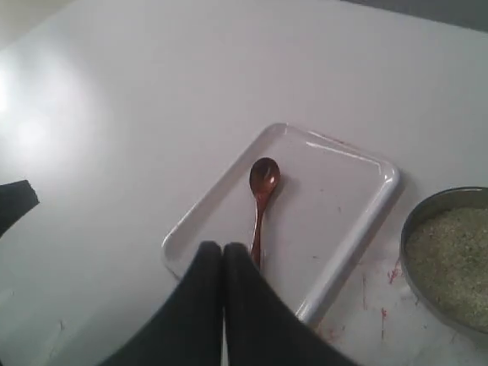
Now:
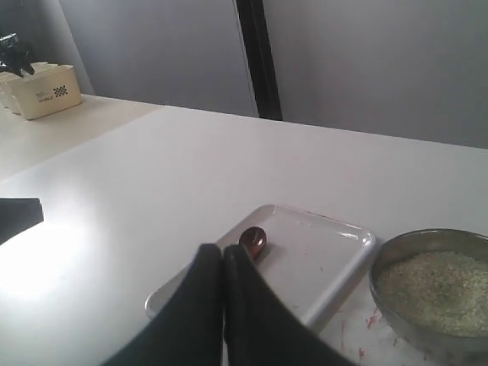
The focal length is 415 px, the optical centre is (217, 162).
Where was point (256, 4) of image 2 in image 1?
out of view
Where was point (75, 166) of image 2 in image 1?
[52, 60]
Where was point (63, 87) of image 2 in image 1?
out of view
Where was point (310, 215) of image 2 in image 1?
[325, 139]
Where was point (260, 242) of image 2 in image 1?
[272, 179]
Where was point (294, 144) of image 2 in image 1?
[302, 29]
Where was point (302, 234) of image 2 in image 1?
[318, 164]
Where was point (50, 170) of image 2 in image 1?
[24, 65]
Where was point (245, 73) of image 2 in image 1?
out of view
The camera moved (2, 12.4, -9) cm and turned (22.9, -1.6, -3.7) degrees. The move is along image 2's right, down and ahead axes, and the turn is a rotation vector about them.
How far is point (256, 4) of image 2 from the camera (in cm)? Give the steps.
Same point in image 1: out of view, so can't triangulate
Depth ≈ 134.5 cm
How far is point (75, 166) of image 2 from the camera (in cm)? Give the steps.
Same point in image 1: (52, 60)
Lens distortion: small
Corrected for the turn = (52, 60) rotated by (-22.9, 1.6, 3.7) degrees = (70, 219)
Disparity in y = 219 - 166 = 53 px
Pixels from centre = 219 - 162 = 57 px
Depth = (focal length × move down - pixels from centre × move ahead) / disparity = (415 × 12.4 - 57 × (-9)) / 53 = (5146 - (-513)) / 53 = 5659 / 53 = 106.8 cm
